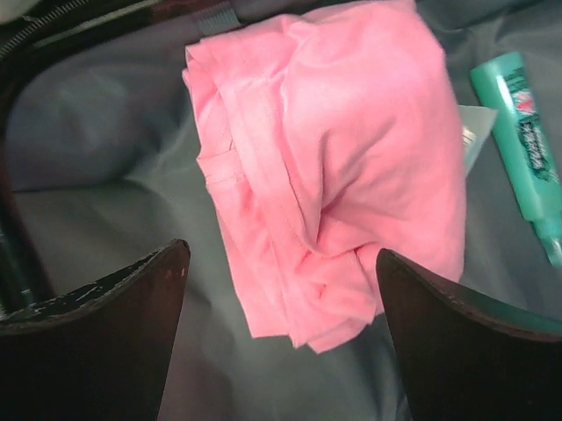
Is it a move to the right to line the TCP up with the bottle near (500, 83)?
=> yep
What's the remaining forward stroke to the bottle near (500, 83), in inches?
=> 6.3 inches
